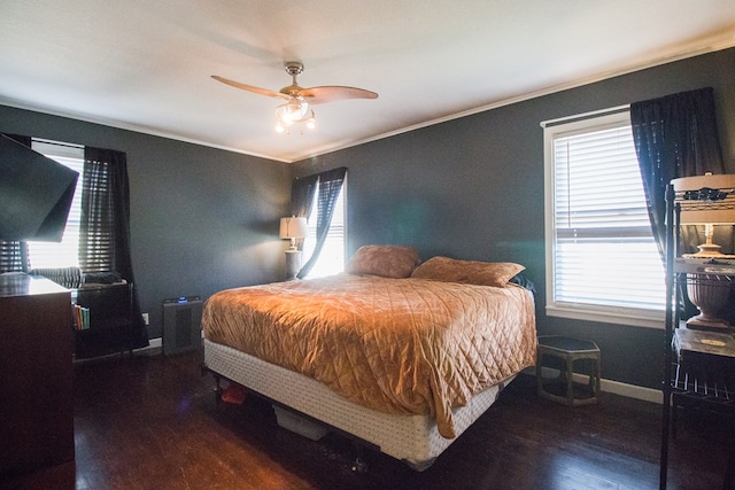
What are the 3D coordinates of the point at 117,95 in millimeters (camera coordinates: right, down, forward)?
(-2240, -1339, 3062)

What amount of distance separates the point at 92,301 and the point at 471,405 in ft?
11.9

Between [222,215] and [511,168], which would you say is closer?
[511,168]

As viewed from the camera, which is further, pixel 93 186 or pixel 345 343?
pixel 93 186

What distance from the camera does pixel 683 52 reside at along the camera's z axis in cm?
238

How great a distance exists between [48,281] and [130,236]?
159 cm

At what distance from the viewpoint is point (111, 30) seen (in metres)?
2.11

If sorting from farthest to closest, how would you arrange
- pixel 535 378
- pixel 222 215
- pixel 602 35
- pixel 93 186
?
pixel 222 215, pixel 93 186, pixel 535 378, pixel 602 35

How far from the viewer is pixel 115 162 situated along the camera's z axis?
3.73 m

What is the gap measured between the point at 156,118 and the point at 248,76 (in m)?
1.62

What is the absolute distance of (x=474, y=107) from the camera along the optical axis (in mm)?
3381

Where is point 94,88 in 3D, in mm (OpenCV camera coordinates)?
(-2331, -1335, 2918)

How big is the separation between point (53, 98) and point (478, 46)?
3.68 meters

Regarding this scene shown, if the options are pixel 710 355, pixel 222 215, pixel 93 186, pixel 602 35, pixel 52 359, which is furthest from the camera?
pixel 222 215

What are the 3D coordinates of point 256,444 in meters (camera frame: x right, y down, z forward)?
(-0.66, 1.19, 2.04)

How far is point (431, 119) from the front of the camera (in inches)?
147

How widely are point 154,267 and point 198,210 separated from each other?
87 centimetres

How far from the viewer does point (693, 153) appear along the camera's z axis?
2.31 metres

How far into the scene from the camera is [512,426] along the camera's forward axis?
7.18ft

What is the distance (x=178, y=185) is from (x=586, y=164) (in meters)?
4.37

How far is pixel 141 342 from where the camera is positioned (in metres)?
3.77

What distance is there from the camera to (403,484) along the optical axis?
1.66 m

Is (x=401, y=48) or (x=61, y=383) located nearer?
(x=61, y=383)
